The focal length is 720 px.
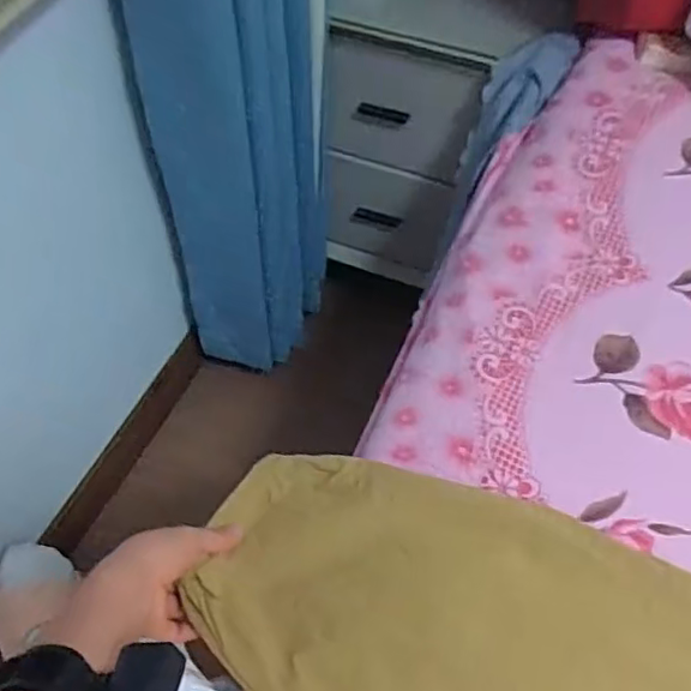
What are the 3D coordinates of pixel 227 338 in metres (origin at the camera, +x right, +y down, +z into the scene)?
(-0.196, 0.000, 1.222)

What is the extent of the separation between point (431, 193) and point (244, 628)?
805 millimetres

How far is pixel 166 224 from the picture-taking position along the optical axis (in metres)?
1.10

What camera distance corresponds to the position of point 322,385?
53.36 inches

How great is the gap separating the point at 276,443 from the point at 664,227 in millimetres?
778

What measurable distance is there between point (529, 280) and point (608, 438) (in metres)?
0.18

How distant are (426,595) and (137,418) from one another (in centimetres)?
79.0

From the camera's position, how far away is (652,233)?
30.02 inches

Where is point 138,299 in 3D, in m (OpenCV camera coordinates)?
(-0.319, -0.060, 1.147)

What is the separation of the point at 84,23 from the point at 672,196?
2.098 feet

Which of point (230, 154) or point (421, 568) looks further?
point (230, 154)

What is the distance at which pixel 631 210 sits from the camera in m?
0.78

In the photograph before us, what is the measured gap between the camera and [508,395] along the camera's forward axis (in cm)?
64.4

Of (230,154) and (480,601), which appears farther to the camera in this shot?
(230,154)

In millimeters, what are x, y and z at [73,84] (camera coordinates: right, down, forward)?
(-305, -277, 886)

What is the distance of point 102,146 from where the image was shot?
0.97 meters

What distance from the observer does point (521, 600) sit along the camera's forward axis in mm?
518

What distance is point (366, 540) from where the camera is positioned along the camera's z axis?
56.5 cm

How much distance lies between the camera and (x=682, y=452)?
2.022 feet

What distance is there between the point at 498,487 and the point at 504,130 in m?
0.51

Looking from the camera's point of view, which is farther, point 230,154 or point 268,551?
point 230,154
